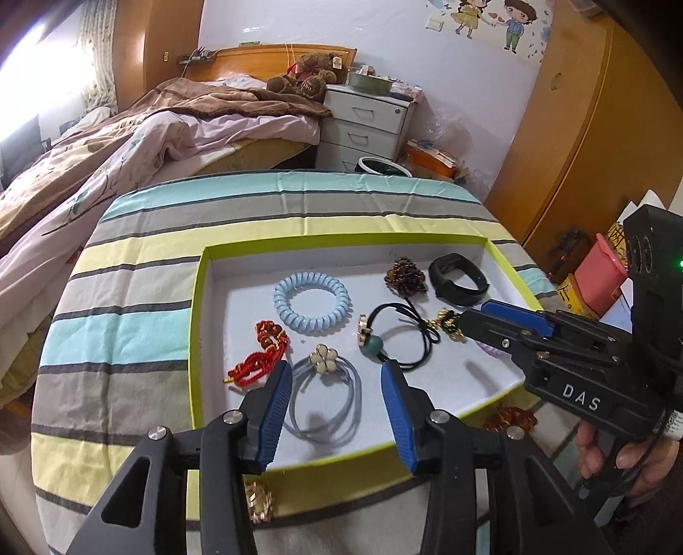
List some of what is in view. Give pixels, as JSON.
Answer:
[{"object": "grey flower hair tie", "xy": [325, 393]}, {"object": "glossy pale-blue plastic coil band", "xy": [312, 307]}]

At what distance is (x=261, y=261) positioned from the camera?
0.196m

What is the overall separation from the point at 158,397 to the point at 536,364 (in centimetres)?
20.7

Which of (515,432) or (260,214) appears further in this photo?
(260,214)

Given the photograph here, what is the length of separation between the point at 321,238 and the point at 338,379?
107 millimetres

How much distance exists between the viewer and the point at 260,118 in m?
0.786

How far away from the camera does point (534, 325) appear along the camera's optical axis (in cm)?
14.6

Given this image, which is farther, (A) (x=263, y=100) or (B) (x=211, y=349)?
(A) (x=263, y=100)

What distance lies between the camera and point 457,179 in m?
1.332

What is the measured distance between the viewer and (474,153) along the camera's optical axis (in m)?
1.274

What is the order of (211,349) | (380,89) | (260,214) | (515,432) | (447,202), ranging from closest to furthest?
(515,432)
(211,349)
(260,214)
(447,202)
(380,89)

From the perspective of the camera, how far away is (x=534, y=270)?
29.0 cm

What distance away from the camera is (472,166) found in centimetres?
133.7

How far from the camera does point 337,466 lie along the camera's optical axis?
0.125 metres

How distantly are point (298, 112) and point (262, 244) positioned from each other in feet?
3.497

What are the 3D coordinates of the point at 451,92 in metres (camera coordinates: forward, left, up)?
(1.057, -0.648, 1.192)

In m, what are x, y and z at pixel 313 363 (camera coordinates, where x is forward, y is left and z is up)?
(0.149, 0.015, -0.038)

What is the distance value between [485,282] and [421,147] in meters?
1.355
